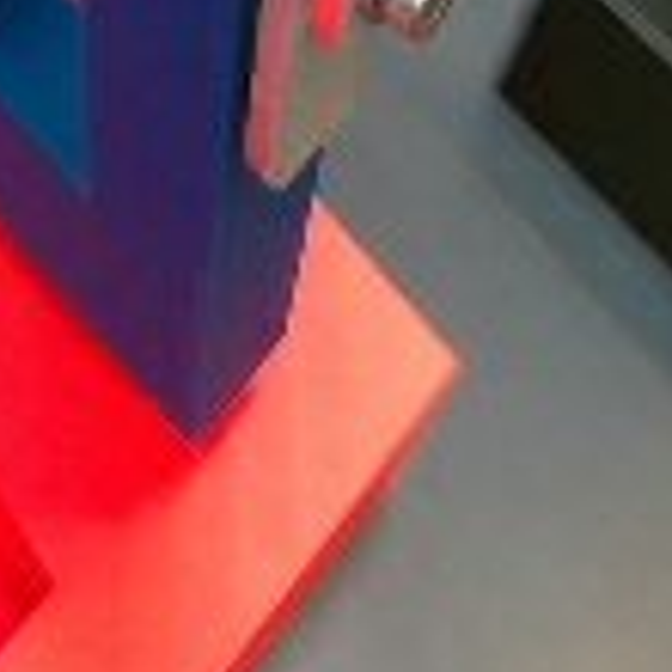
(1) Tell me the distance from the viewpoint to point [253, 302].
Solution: I'd say 18.1cm.
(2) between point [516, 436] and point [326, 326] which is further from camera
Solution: Point [516, 436] is the more distant one.
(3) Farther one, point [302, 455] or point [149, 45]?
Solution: point [302, 455]
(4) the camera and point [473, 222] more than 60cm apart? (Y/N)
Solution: N.
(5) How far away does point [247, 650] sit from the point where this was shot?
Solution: Looks like 20.4cm.
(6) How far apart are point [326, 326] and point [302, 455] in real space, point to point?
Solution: I get 2.6cm.
